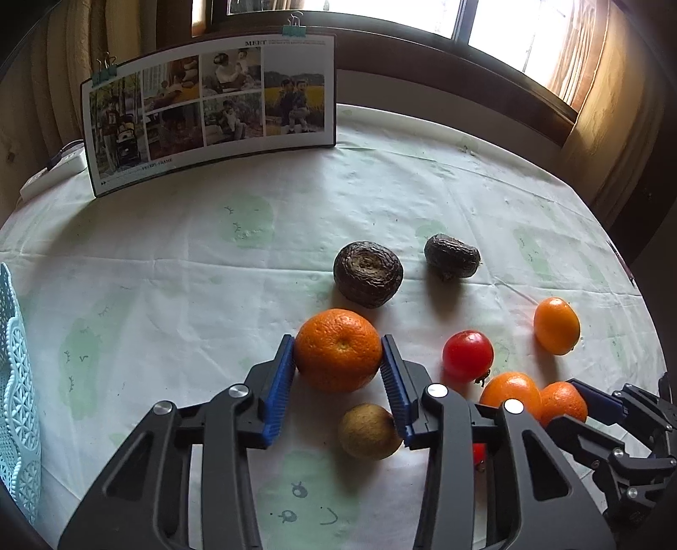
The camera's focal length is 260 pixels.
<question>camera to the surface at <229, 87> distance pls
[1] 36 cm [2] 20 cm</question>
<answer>[2]</answer>
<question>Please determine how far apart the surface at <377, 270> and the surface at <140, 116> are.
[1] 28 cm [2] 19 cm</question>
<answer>[1]</answer>
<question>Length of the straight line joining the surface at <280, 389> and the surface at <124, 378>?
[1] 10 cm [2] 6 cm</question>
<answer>[1]</answer>
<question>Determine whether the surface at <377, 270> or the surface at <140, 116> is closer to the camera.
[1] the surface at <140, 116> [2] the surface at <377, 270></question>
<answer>[2]</answer>
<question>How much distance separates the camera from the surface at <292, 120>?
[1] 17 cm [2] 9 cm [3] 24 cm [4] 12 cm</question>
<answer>[3]</answer>
